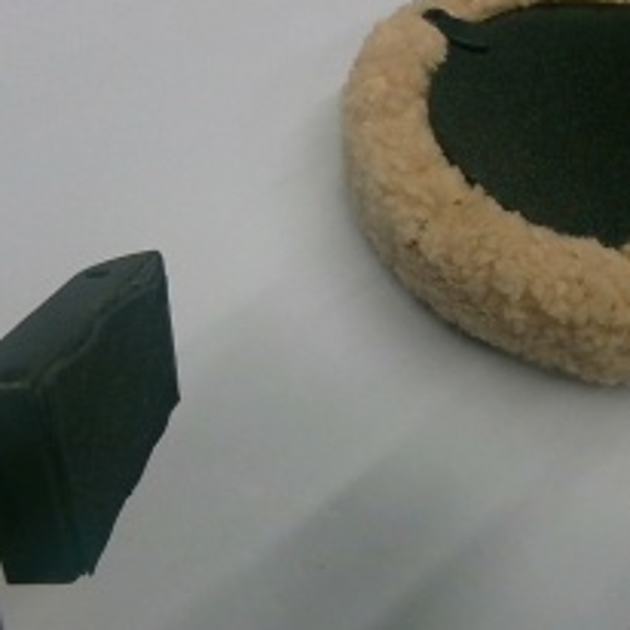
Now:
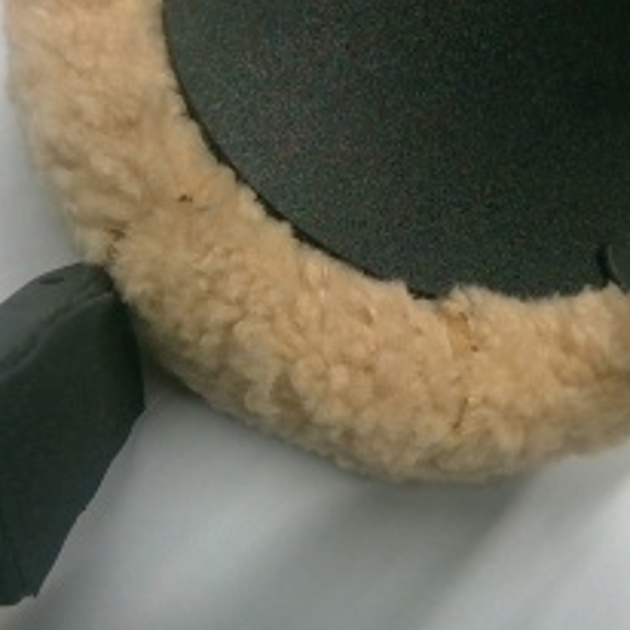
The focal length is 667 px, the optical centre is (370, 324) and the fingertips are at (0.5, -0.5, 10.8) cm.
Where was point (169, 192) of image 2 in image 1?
[448, 200]
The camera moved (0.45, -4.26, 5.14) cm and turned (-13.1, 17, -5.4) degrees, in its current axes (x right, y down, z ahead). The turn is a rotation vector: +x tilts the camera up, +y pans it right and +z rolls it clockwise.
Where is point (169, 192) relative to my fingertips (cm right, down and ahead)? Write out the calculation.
Same point in image 1: (448, 200)
Lens distortion: small
Corrected for the turn = (448, 200) rotated by (13.1, -17, 5.4) degrees = (266, 29)
Disparity in y = 29 − 192 = -163 px
Pixels from centre = 29 − 324 = -295 px
Depth = (focal length × move down − pixels from centre × move ahead) ÷ disparity = (667 × (-4.26) − (-295) × 5.14) ÷ (-163) = (-2841.42 − (-1516.3)) ÷ (-163) = -1325.12 ÷ (-163) = 8.1 cm
Right of the camera = (x − centre x) × depth ÷ focal length = (169 − 370) × 8.1 ÷ 667 = -2.4 cm
Down from the camera = (y − centre y) × depth ÷ focal length = (192 − 324) × 8.1 ÷ 667 = -1.6 cm
Offset = (right, down, depth) − fingertips = (-2.4, -1.6, 8.1) − (0.5, -0.5, 10.8) = (-2.9, -1.1, -2.7) cm
If I closed now, would that point be between the fingertips? no
